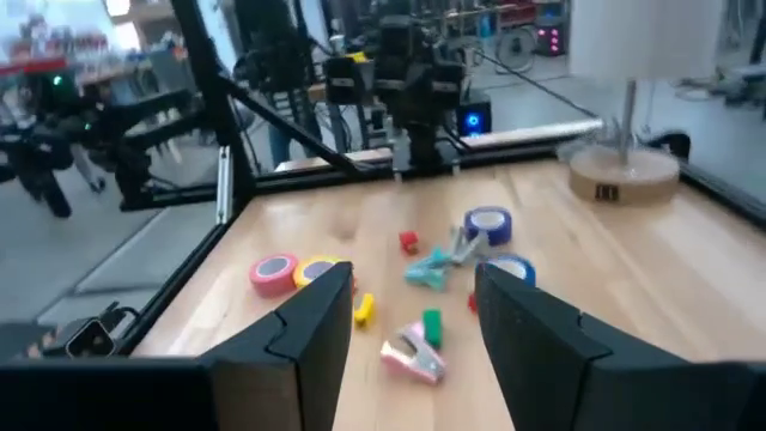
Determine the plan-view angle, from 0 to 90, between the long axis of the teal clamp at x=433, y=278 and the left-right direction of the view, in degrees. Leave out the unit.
35

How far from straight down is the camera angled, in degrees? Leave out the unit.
63

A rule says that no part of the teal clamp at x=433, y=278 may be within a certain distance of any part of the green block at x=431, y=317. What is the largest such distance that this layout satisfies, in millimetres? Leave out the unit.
54

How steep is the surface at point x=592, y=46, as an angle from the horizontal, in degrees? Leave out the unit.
89

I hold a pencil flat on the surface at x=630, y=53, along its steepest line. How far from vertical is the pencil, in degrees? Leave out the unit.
8

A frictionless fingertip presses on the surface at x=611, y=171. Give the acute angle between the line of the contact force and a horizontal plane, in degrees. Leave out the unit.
86

